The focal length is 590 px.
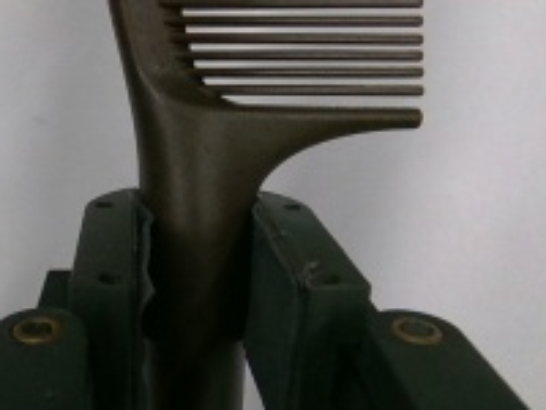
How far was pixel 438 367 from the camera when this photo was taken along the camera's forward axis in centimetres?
6.7

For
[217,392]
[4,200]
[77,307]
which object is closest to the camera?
[77,307]

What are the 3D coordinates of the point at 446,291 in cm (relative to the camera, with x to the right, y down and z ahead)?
(4.3, 2.3, 16.3)

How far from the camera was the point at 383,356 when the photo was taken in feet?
0.22

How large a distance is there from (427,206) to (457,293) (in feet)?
0.08

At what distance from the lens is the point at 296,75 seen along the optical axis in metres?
0.09

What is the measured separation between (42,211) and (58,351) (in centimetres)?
9.9

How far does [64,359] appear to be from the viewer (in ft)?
0.20

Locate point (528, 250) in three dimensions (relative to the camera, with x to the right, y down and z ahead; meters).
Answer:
(0.064, 0.012, 0.169)

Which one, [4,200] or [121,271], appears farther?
[4,200]

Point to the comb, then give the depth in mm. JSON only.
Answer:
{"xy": [217, 118], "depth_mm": 83}

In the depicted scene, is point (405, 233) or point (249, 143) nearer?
point (249, 143)

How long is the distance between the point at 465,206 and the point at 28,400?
137mm

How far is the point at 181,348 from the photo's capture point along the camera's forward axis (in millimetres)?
91

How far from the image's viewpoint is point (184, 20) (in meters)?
0.08

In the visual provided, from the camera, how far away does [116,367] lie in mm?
71

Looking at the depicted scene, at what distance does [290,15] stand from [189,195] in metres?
0.03

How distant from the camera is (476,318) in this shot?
0.535ft
